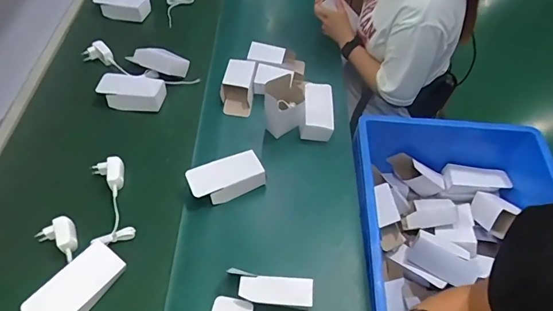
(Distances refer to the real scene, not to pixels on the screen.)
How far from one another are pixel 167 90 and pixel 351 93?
54.6cm

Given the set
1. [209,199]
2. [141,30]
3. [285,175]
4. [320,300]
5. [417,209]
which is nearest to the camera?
[320,300]

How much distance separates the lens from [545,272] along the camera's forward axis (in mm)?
238

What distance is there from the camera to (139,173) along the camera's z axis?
1028mm

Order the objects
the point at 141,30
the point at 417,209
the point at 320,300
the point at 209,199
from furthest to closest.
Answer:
the point at 141,30
the point at 417,209
the point at 209,199
the point at 320,300

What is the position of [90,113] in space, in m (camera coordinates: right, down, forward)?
(-0.472, -0.106, 1.017)

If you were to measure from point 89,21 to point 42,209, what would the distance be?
528mm

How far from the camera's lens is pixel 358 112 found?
1.224m

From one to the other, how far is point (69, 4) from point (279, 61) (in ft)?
2.132

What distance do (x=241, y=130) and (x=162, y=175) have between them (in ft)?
0.858

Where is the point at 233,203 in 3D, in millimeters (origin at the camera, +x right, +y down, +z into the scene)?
(-86, 95, 794)

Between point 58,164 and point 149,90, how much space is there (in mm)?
355

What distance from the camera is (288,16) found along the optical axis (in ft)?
4.013

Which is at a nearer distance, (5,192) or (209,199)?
(209,199)

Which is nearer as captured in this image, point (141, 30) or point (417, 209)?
point (417, 209)

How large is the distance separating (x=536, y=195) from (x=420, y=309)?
2.334ft

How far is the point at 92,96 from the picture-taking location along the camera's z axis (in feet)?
3.293

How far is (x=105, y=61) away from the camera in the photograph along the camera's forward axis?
102.1cm

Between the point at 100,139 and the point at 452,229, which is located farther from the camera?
the point at 100,139

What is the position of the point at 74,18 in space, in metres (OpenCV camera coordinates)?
(-0.587, -0.397, 1.163)

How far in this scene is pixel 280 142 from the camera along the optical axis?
892 mm

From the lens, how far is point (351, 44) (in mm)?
1051

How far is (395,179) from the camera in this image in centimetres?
99.2
